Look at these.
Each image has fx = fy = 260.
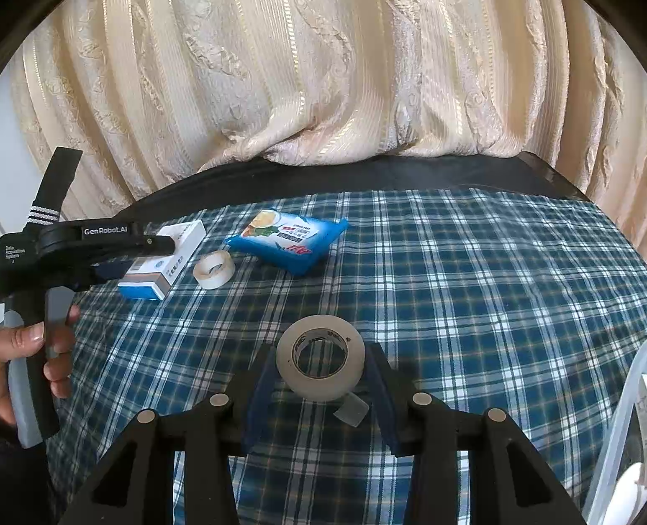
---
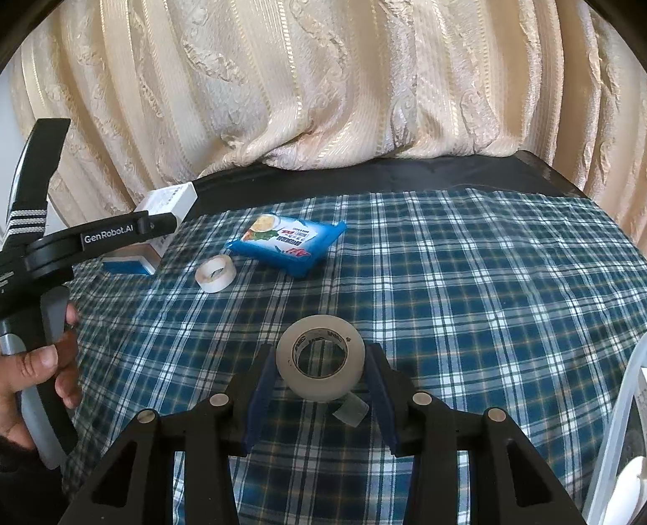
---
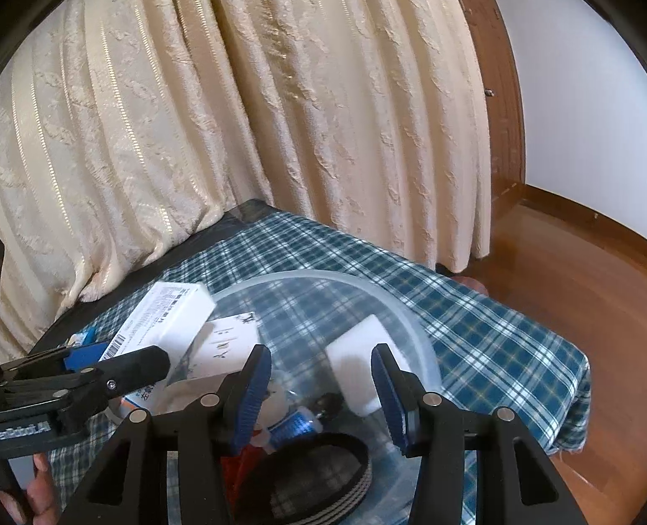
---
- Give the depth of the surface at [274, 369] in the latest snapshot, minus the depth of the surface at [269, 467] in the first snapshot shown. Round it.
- 3 in.
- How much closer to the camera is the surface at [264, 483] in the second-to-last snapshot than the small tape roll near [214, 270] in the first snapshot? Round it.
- 5 in.
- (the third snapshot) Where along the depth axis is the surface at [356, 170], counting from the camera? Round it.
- Approximately 30 in.
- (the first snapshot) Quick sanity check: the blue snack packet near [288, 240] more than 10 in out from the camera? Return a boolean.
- False
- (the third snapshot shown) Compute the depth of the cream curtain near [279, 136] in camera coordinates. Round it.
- Approximately 21 in.
